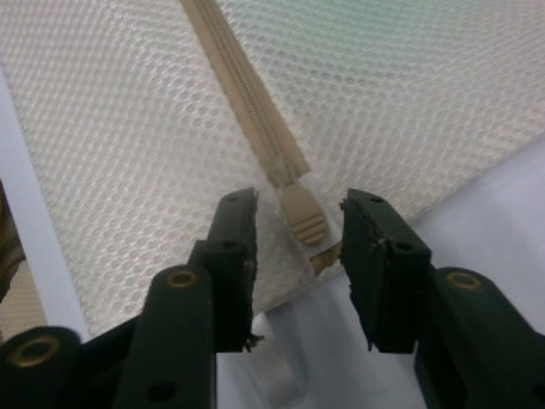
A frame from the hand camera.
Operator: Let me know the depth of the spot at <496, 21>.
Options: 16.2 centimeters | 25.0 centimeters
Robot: 16.2 centimeters
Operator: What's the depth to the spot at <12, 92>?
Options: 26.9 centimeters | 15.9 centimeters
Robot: 15.9 centimeters
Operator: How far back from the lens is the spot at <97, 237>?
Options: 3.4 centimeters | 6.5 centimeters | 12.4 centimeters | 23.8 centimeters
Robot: 12.4 centimeters
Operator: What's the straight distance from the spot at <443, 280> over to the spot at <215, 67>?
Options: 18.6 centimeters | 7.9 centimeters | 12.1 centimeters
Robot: 12.1 centimeters
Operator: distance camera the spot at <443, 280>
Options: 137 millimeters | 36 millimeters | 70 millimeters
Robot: 70 millimeters
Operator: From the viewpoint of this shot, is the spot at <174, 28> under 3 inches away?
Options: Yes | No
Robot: No
